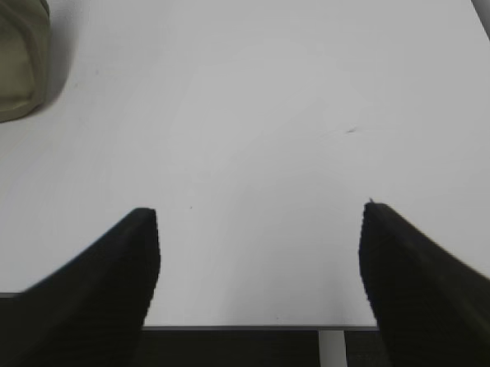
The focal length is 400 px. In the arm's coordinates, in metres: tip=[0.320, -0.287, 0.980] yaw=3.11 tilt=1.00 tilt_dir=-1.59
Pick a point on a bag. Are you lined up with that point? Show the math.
Bag: at (17, 53)
Where the gripper would land, going straight down: (263, 335)
Error right in the image ≈ -0.172 m
Error up in the image ≈ 0.178 m
Image right, in the arm's axes = (cos(yaw), sin(yaw)) = (cos(3.11), sin(3.11)) = (-1.000, 0.032)
Image up, in the arm's axes = (-sin(yaw), cos(yaw)) = (-0.032, -1.000)
Move = error right · image right + error up · image up = -0.172 · (-1.000, 0.032) + 0.178 · (-0.032, -1.000) = (0.166, -0.184) m
Target = tip + move = (0.320, -0.287) + (0.166, -0.184) = (0.486, -0.471) m
Length of the move = √(0.166² + (-0.184)²) = 0.248 m
Lined up (within 0.02 m)? 0.248 ≥ 0.02, so no
